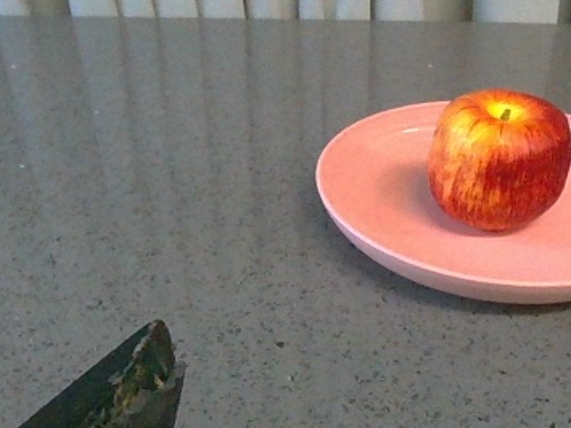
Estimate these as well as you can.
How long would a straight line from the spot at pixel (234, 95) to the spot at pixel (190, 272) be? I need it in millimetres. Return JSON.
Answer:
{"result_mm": 246}
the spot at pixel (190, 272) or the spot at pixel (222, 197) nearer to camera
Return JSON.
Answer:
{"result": "spot at pixel (190, 272)"}
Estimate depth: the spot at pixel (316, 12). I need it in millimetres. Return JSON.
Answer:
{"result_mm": 711}
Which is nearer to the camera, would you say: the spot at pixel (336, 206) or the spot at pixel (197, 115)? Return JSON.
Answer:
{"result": "spot at pixel (336, 206)"}
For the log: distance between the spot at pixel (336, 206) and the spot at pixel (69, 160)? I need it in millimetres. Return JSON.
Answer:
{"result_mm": 205}
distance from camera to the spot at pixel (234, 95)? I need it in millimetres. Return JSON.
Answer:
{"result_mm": 528}
